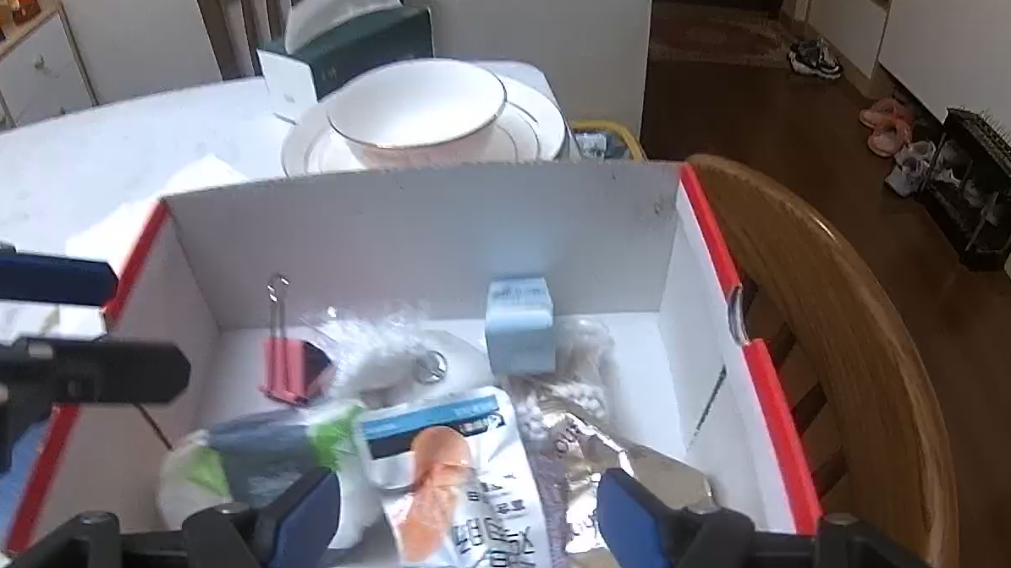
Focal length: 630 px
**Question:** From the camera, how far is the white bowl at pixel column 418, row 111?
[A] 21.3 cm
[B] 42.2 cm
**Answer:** [B] 42.2 cm

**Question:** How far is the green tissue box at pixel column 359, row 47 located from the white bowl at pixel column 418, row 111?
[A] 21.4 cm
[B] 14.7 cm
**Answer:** [B] 14.7 cm

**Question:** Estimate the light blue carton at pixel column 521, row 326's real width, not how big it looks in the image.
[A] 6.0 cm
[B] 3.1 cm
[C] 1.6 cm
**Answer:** [B] 3.1 cm

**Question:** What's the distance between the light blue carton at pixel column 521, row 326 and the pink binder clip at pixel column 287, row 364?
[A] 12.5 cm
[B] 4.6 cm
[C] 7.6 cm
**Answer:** [A] 12.5 cm

